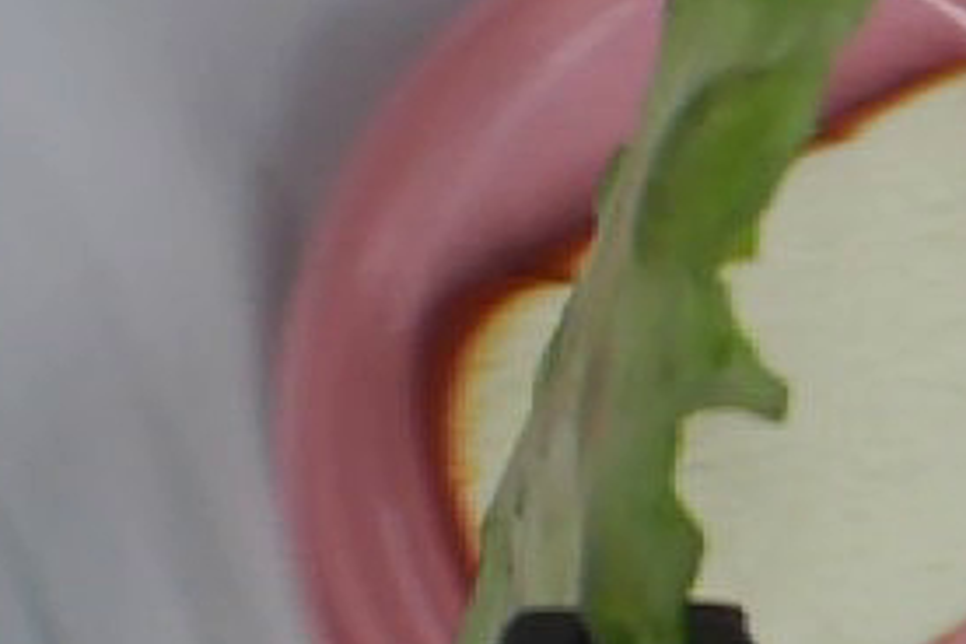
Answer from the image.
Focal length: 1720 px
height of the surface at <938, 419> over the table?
2.7 cm

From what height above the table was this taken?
33.0 cm

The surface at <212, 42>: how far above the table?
0.0 cm

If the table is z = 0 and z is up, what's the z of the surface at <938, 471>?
2.8 cm

